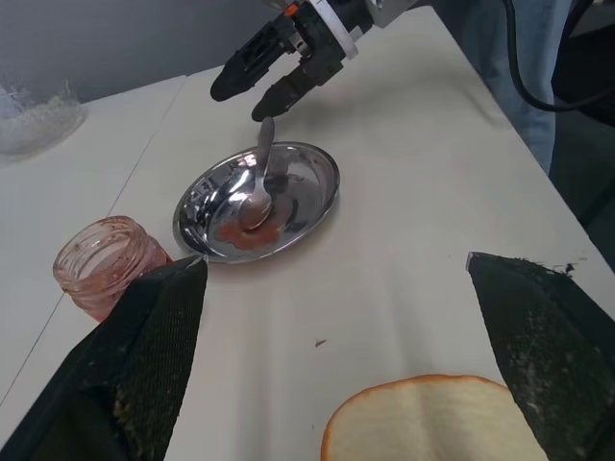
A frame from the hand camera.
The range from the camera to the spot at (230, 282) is 28 centimeters.
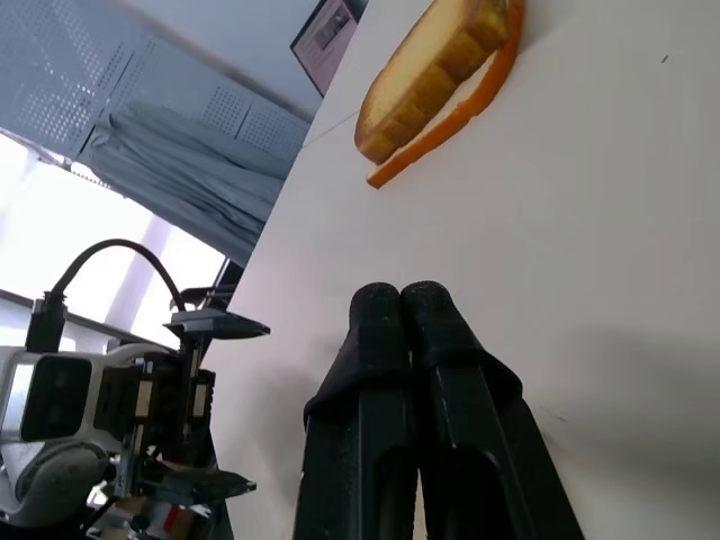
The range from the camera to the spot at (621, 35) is 19 centimeters.
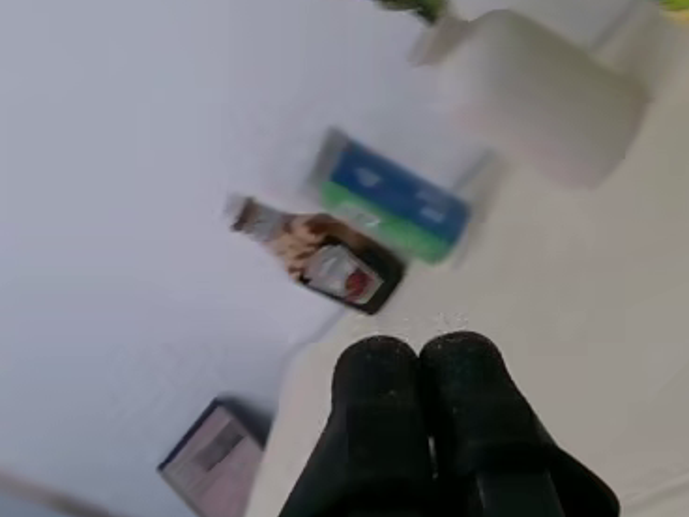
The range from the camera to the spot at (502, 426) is 7 centimeters.
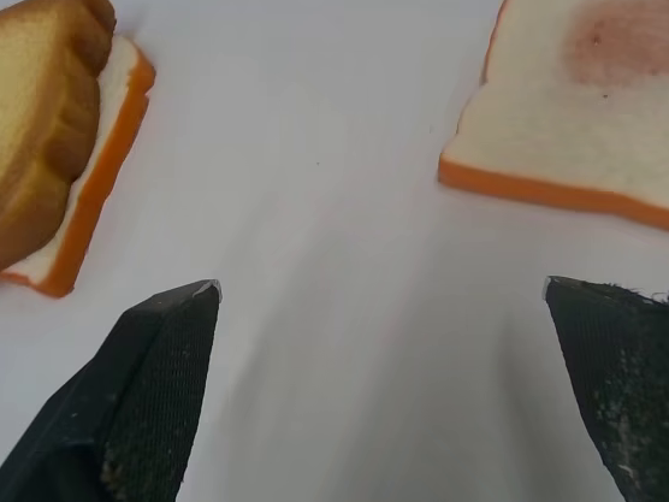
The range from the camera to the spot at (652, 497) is 7 centimeters.
